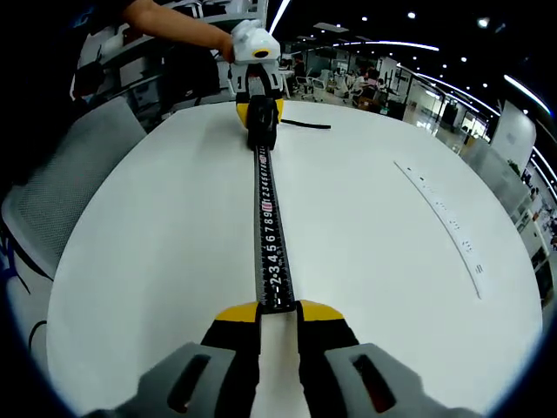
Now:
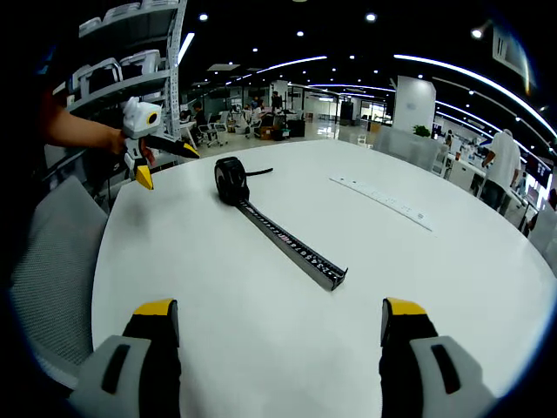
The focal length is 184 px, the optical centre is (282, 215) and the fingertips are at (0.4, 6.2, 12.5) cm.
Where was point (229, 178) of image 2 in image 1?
[257, 119]
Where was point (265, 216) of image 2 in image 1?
[272, 172]
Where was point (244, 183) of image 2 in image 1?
[272, 127]
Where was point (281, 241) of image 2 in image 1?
[259, 208]
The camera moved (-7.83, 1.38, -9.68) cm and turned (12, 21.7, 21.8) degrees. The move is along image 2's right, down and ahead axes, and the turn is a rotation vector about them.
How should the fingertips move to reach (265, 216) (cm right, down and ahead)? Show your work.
Same point in image 1: (272, 172)
Lens distortion: small
Corrected for the turn = (272, 172) rotated by (-12, -21.7, -21.8) degrees = (190, 230)
Disparity in x = 190 − 265 = -75 px
Pixels from centre = 190 − 282 = -92 px
Depth = (focal length × move right − pixels from centre × move ahead) / disparity = (184 × (-7.83) − (-92) × (-9.68)) / (-75) = (-1440.72 − 890.56) / (-75) = -2331.28 / (-75) = 31.1 cm
Right of the camera = (x − centre x) × depth / focal length = (265 − 282) × 31.1 / 184 = -2.9 cm
Down from the camera = (y − centre y) × depth / focal length = (216 − 215) × 31.1 / 184 = 0.2 cm
From the fingertips = (right, down, depth) − fingertips = (-2.9, 0.2, 31.1) − (0.4, 6.2, 12.5) = (-3.3, -6.0, 18.6) cm
Between the fingers? no
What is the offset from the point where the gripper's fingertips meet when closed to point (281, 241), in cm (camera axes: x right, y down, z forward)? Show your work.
Same point in image 1: (259, 208)
Lens distortion: small
Corrected for the turn = (259, 208) rotated by (-12, -21.7, -21.8) degrees = (188, 273)
Disparity in x = 188 − 281 = -93 px
Pixels from centre = 188 − 282 = -94 px
Depth = (focal length × move right − pixels from centre × move ahead) / disparity = (184 × (-7.83) − (-94) × (-9.68)) / (-93) = (-1440.72 − 909.92) / (-93) = -2350.64 / (-93) = 25.3 cm
Right of the camera = (x − centre x) × depth / focal length = (281 − 282) × 25.3 / 184 = -0.1 cm
Down from the camera = (y − centre y) × depth / focal length = (241 − 215) × 25.3 / 184 = 3.6 cm
From the fingertips = (right, down, depth) − fingertips = (-0.1, 3.6, 25.3) − (0.4, 6.2, 12.5) = (-0.5, -2.6, 12.8) cm
Between the fingers? no
